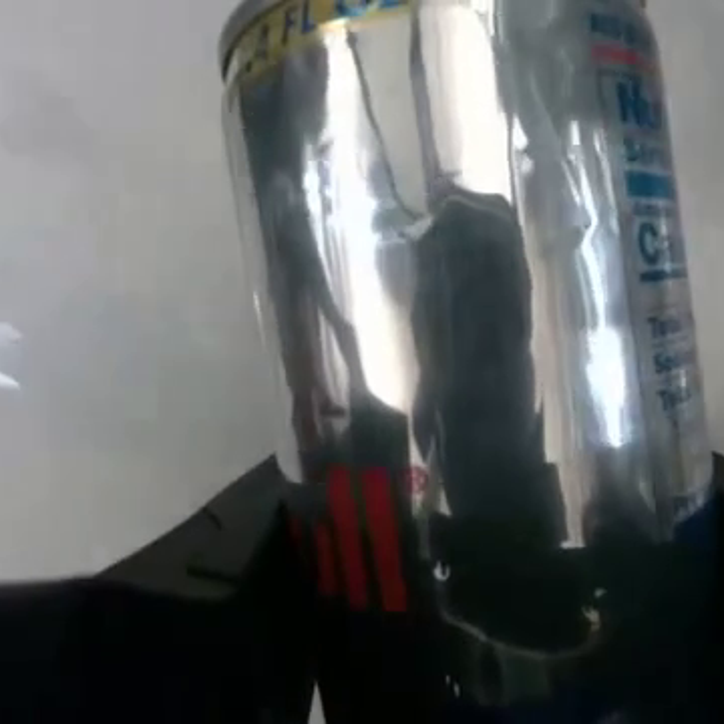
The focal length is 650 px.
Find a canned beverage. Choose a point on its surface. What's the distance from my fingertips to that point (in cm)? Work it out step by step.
Where the fingertips would meet: pixel (506, 472), depth ≈ 10.9 cm
Canned beverage: pixel (443, 123), depth ≈ 6.6 cm
Forward = object depth − fingertip depth = 6.6 − 10.9 = -4.3 cm
Right of the fingertips ≈ -1.0 cm
Down from the fingertips ≈ -4.3 cm
Straight-line distance = √(forward² + right² + down²) = √((-4.3)² + (-1.0)² + (-4.3)²) = 6.2 cm
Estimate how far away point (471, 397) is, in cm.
6.6
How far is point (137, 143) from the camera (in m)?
0.138
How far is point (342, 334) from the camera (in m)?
0.070
